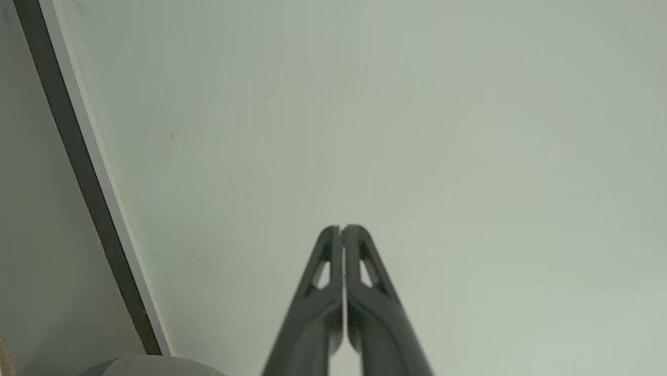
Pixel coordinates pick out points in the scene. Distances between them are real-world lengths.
- How far off is the point at (x=494, y=96) from the point at (x=421, y=201)? A rough figure will do.
- 0.22 m
- What's the z-distance of the point at (x=494, y=96) from the camera? A rough figure will do.
- 0.62 m
- The point at (x=309, y=56) vs the point at (x=337, y=208): is the first one farther from the camera?
- no
- how far away is the point at (x=421, y=201) from the camera in this shot
A rough figure will do.
- 0.72 m
- Give me the direct distance from the point at (x=258, y=198) to the point at (x=294, y=223). A rough figure will do.
- 0.09 m
- how far away is the point at (x=258, y=198) from the camera in this shot
A rough figure will do.
- 0.73 m
- What's the distance to the point at (x=75, y=283) from the camera position? A rough figure will do.
- 0.71 m
- I'd like the distance from the camera to the point at (x=294, y=223). A rough figure will do.
- 0.75 m
